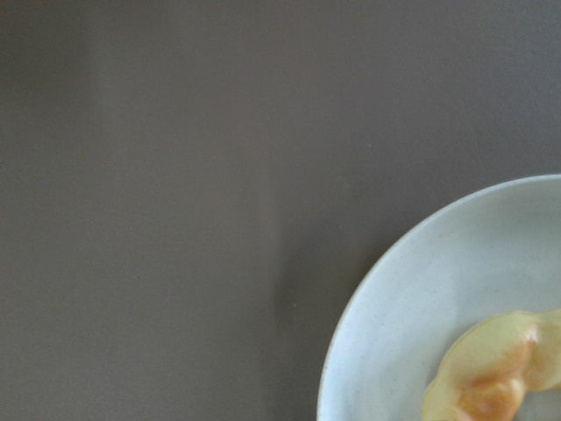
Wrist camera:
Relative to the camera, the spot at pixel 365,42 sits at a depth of nineteen centimetres.
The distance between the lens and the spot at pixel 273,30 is nineteen centimetres.
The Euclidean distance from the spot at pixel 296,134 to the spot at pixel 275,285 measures seven centimetres.
